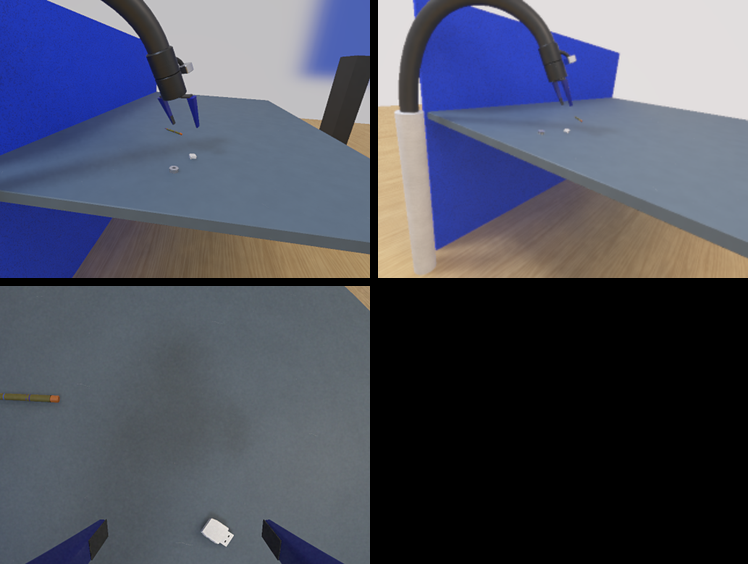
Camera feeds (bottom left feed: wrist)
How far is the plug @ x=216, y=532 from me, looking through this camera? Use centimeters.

22.3 centimeters

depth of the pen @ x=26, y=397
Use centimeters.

24.8 centimeters

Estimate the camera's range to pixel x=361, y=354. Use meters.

0.375 meters

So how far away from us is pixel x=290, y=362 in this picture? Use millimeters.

332 millimeters

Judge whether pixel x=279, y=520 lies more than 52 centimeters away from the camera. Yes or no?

No

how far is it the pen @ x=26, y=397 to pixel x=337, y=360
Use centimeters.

46.2 centimeters

